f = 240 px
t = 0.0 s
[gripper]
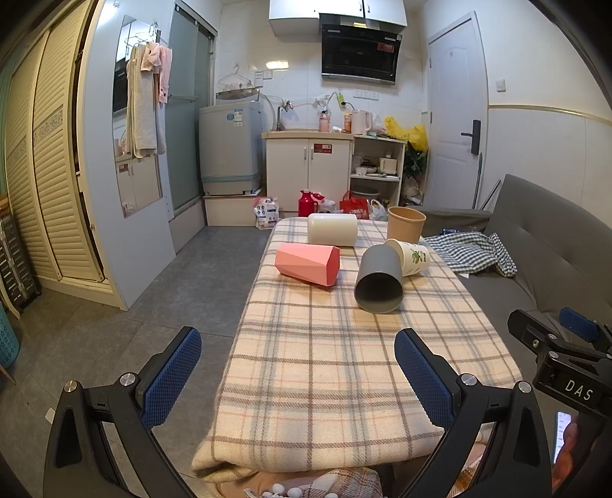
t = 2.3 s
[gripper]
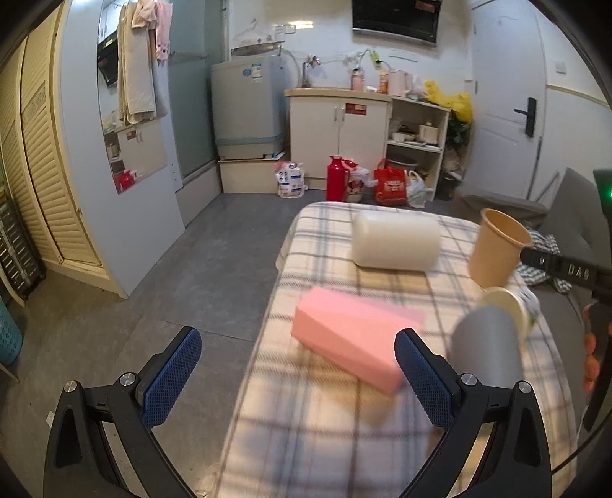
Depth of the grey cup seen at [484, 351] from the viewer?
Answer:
0.121 m
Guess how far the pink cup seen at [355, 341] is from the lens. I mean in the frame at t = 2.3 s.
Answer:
0.151 m
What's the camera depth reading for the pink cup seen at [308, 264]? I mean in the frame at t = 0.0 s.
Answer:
0.357 m
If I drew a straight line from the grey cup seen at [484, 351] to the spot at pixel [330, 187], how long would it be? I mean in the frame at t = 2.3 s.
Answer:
1.435 m
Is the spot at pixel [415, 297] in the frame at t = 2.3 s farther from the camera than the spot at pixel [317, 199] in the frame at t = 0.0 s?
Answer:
nope
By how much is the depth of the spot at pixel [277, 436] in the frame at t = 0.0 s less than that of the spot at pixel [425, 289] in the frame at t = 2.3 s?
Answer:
0.081 m
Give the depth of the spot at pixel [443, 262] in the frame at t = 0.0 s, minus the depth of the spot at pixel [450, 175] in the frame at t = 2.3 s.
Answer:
-1.185 m
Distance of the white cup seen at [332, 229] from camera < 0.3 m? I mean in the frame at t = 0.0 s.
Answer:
nope
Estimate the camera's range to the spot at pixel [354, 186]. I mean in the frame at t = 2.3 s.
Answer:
1.482 m
